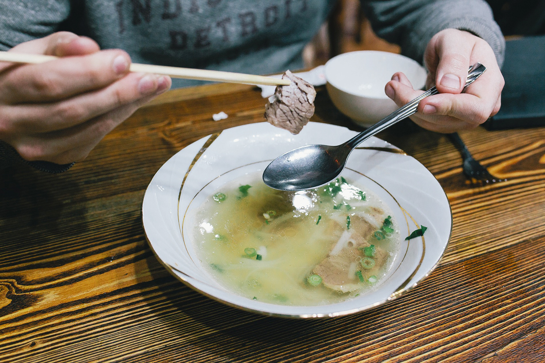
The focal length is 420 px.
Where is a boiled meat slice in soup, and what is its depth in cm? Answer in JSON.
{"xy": [352, 255], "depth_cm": 30.7}
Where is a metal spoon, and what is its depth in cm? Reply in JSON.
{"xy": [335, 158], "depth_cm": 33.7}
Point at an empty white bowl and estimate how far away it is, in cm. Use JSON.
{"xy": [368, 82], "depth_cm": 47.8}
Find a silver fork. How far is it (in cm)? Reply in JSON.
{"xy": [472, 164], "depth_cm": 37.9}
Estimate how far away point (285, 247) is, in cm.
31.6
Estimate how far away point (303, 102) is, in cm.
31.6
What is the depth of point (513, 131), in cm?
42.9
